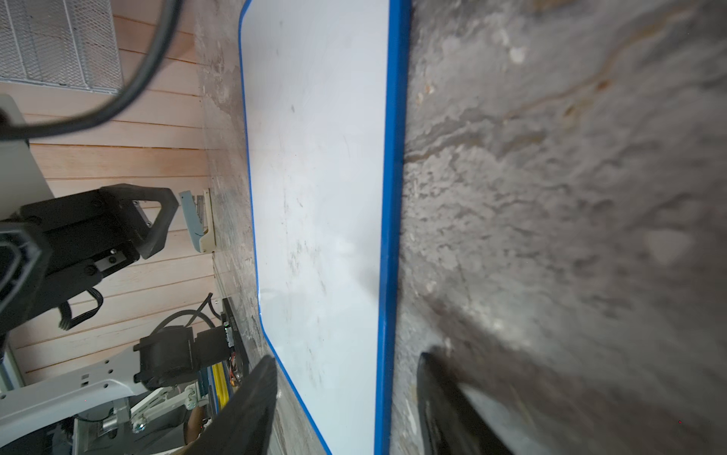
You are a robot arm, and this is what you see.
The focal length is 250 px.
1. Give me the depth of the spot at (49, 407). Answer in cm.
Around 34.3 cm.
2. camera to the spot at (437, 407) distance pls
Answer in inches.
3.0 in from the camera.
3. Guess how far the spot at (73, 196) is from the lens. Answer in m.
0.191 m, roughly.
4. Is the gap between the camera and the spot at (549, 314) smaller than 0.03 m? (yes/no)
No
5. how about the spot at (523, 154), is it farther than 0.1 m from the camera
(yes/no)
No
